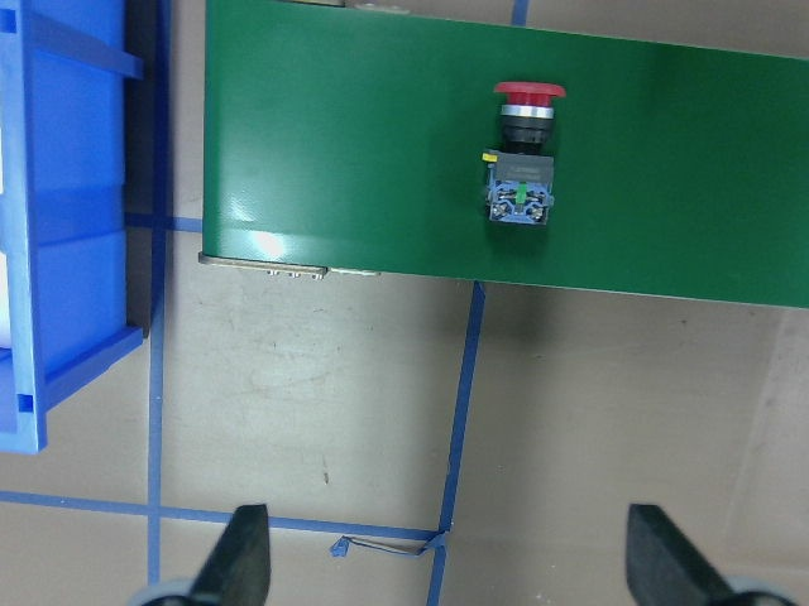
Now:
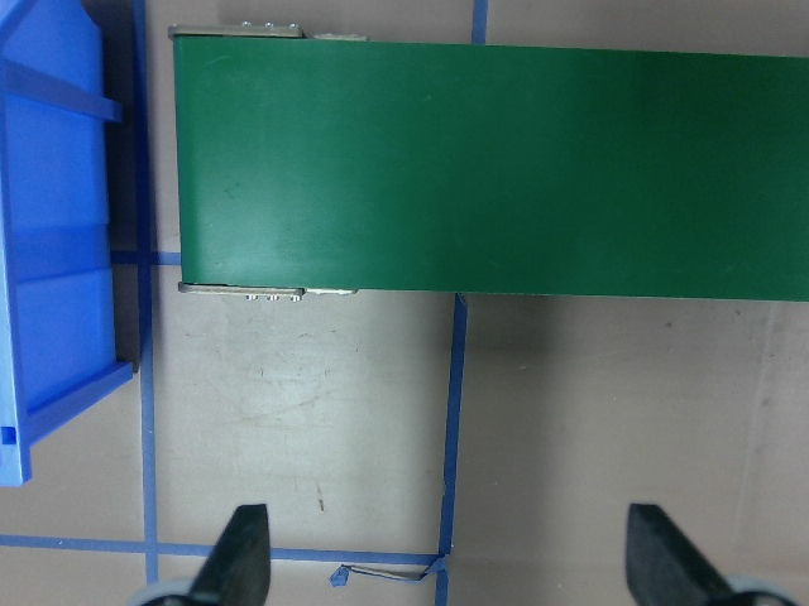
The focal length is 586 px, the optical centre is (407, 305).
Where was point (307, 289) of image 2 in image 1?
[331, 269]
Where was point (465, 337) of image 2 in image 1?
[481, 322]
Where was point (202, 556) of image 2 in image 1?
[204, 522]
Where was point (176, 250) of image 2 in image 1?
[193, 217]
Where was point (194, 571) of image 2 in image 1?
[195, 535]
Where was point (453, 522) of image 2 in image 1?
[454, 501]
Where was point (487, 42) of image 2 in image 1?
[525, 24]
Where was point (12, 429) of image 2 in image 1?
[29, 397]
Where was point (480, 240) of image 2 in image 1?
[510, 229]
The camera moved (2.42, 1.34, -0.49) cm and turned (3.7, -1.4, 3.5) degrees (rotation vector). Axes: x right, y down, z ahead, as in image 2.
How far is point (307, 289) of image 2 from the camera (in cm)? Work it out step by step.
Same point in image 1: (331, 269)
Lens distortion: small
With the camera's turn undone = (331, 269) rotated by (-3.7, 1.4, -3.5) degrees = (345, 311)
Disparity in x = 345 − 307 = 38 px
Pixels from centre = 345 − 407 = -62 px
Depth = (focal length × move right − pixels from centre × move ahead) ÷ disparity = (586 × 2.42 − (-62) × (-0.49)) ÷ 38 = (1418.12 − 30.38) ÷ 38 = 1387.74 ÷ 38 = 36.5 cm
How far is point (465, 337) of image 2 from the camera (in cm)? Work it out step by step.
Same point in image 1: (481, 322)
Lens distortion: small
With the camera's turn undone = (481, 322) rotated by (-3.7, 1.4, -3.5) degrees = (498, 355)
Disparity in x = 498 − 465 = 33 px
Pixels from centre = 498 − 407 = 91 px
Depth = (focal length × move right − pixels from centre × move ahead) ÷ disparity = (586 × 2.42 − 91 × (-0.49)) ÷ 33 = (1418.12 − (-44.59)) ÷ 33 = 1462.71 ÷ 33 = 44.3 cm
